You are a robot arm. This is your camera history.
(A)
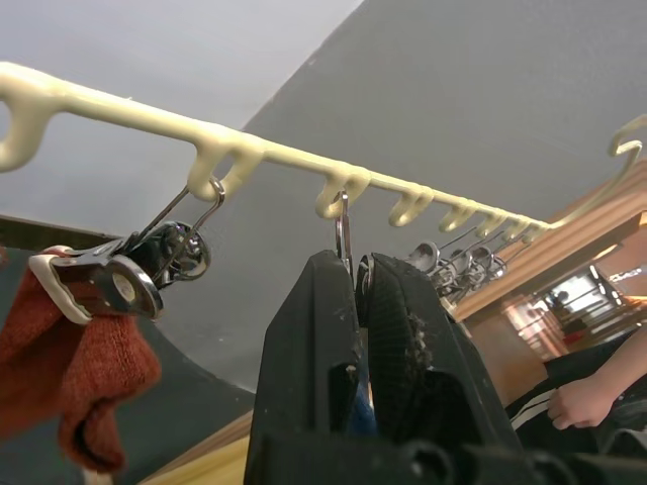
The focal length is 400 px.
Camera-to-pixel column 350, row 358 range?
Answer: 6.5 cm
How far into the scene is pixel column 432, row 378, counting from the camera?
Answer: 6.2 cm
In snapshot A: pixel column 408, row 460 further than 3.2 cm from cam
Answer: yep
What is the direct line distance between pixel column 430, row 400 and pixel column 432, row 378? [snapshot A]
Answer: 0.4 cm
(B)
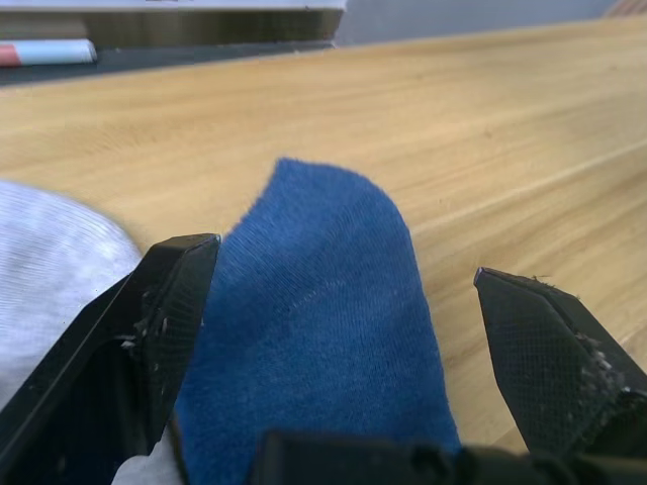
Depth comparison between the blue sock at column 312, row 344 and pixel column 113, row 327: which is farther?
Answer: the blue sock at column 312, row 344
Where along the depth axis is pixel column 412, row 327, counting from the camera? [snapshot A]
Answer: 6.9 cm
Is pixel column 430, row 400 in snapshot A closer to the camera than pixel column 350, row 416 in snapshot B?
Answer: yep
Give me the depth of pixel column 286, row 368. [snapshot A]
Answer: 6.5 cm
